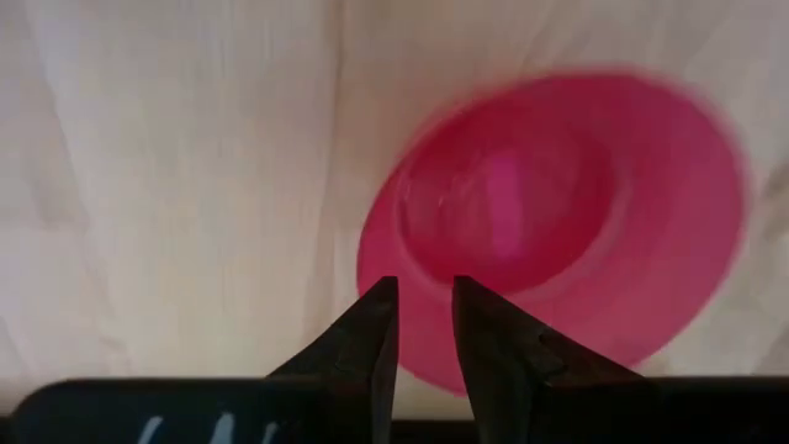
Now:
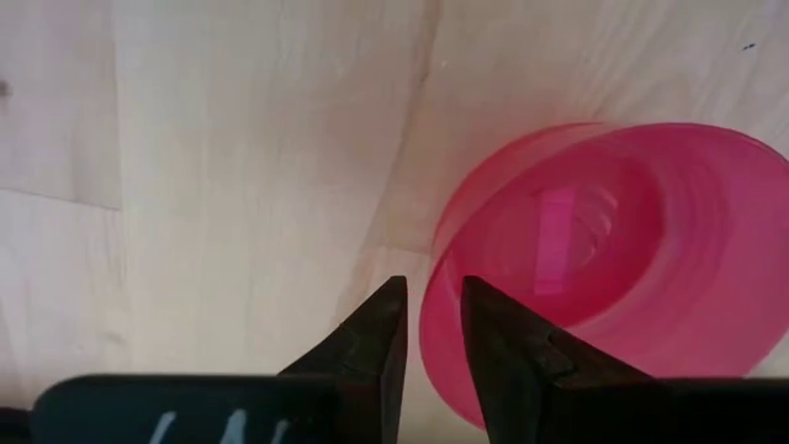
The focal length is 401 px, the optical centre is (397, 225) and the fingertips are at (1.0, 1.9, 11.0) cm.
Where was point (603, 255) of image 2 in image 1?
[552, 223]
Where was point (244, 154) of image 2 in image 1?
[186, 155]
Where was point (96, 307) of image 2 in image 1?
[87, 316]
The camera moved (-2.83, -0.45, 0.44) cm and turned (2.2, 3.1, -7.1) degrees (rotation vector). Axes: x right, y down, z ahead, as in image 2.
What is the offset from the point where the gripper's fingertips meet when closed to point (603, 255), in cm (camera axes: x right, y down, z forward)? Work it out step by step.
Same point in image 1: (552, 223)
Lens distortion: small
With the camera's turn undone = (552, 223) rotated by (-2.2, -3.1, 7.1) degrees = (526, 256)
Parallax in x = 526 - 603 = -77 px
Pixels from centre = 526 - 397 = 129 px
Depth = (focal length · move right - pixels from centre · move ahead) / parallax = (401 · (-2.83) - 129 · 0.44) / (-77) = (-1134.83 - 56.76) / (-77) = -1191.59 / (-77) = 15.5 cm
Right of the camera = (x - centre x) · depth / focal length = (603 - 397) · 15.5 / 401 = 8.0 cm
Down from the camera = (y - centre y) · depth / focal length = (255 - 225) · 15.5 / 401 = 1.2 cm
From the fingertips = (right, down, depth) - fingertips = (8.0, 1.2, 15.5) - (1.0, 1.9, 11.0) = (7.0, -0.7, 4.5) cm
Between the fingers? no
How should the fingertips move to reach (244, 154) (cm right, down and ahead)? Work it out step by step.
Same point in image 1: (186, 155)
Lens distortion: small
With the camera's turn undone = (186, 155) rotated by (-2.2, -3.1, 7.1) degrees = (169, 141)
Parallax in x = 169 - 244 = -75 px
Pixels from centre = 169 - 397 = -228 px
Depth = (focal length · move right - pixels from centre · move ahead) / parallax = (401 · (-2.83) - (-228) · 0.44) / (-75) = (-1134.83 - (-100.32)) / (-75) = -1034.51 / (-75) = 13.8 cm
Right of the camera = (x - centre x) · depth / focal length = (244 - 397) · 13.8 / 401 = -5.3 cm
Down from the camera = (y - centre y) · depth / focal length = (154 - 225) · 13.8 / 401 = -2.4 cm
From the fingertips = (right, down, depth) - fingertips = (-5.3, -2.4, 13.8) - (1.0, 1.9, 11.0) = (-6.3, -4.3, 2.8) cm
Between the fingers? no
